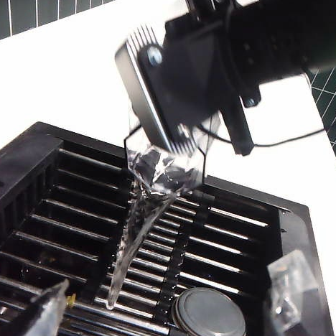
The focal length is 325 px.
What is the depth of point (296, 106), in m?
0.764
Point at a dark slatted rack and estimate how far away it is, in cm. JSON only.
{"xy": [228, 235], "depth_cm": 44.7}
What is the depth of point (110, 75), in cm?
65.3
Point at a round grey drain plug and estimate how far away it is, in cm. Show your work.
Pixel: (207, 314)
Edges: (171, 315), (243, 315)
Apparent size = 243 - 171 = 72 px
Real size: about 7.9 cm
Distance from the camera = focal length * real size / apparent size = 325 * 7.9 / 72 = 35.7 cm
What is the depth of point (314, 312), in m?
0.314
